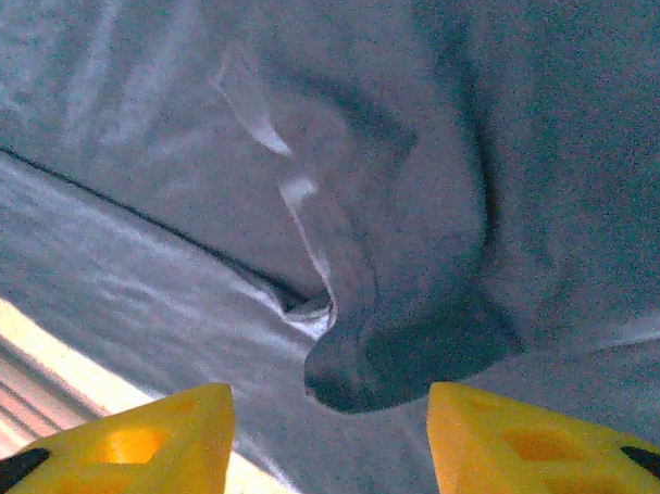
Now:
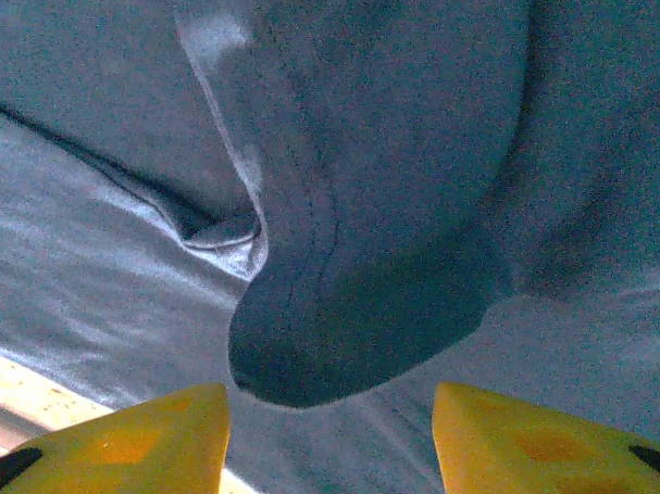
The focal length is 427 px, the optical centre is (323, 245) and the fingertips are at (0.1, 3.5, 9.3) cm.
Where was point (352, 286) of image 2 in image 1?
[386, 337]
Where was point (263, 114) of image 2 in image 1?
[329, 231]
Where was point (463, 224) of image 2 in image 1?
[469, 295]
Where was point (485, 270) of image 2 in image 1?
[495, 329]
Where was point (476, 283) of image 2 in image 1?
[488, 338]
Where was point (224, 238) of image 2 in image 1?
[311, 312]
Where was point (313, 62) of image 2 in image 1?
[357, 199]
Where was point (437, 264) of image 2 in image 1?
[453, 323]
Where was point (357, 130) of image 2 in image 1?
[387, 237]
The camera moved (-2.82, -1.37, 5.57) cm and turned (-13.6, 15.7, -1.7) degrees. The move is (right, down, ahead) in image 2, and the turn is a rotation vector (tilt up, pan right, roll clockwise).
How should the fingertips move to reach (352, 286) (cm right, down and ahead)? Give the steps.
Same point in image 1: (386, 337)
Lens distortion: small
With the camera's turn undone = (386, 337) rotated by (13.6, -15.7, 1.7) degrees = (266, 234)
Disparity in x = 266 - 352 = -86 px
Pixels from centre = 266 - 323 = -57 px
Depth = (focal length * move right - pixels from centre * move ahead) / disparity = (427 * (-2.82) - (-57) * 5.57) / (-86) = (-1204.14 - (-317.49)) / (-86) = -886.65 / (-86) = 10.3 cm
Right of the camera = (x - centre x) * depth / focal length = (352 - 323) * 10.3 / 427 = 0.7 cm
Down from the camera = (y - centre y) * depth / focal length = (286 - 245) * 10.3 / 427 = 1.0 cm
Offset = (right, down, depth) - fingertips = (0.7, 1.0, 10.3) - (0.1, 3.5, 9.3) = (0.6, -2.5, 1.0) cm
Between the fingers? no
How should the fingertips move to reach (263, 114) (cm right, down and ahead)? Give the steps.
Same point in image 1: (329, 231)
Lens distortion: small
With the camera's turn undone = (329, 231) rotated by (13.6, -15.7, 1.7) degrees = (209, 122)
Disparity in x = 209 - 263 = -54 px
Pixels from centre = 209 - 323 = -114 px
Depth = (focal length * move right - pixels from centre * move ahead) / disparity = (427 * (-2.82) - (-114) * 5.57) / (-54) = (-1204.14 - (-634.98)) / (-54) = -569.16 / (-54) = 10.5 cm
Right of the camera = (x - centre x) * depth / focal length = (263 - 323) * 10.5 / 427 = -1.5 cm
Down from the camera = (y - centre y) * depth / focal length = (114 - 245) * 10.5 / 427 = -3.2 cm
Offset = (right, down, depth) - fingertips = (-1.5, -3.2, 10.5) - (0.1, 3.5, 9.3) = (-1.6, -6.7, 1.2) cm
Between the fingers? no
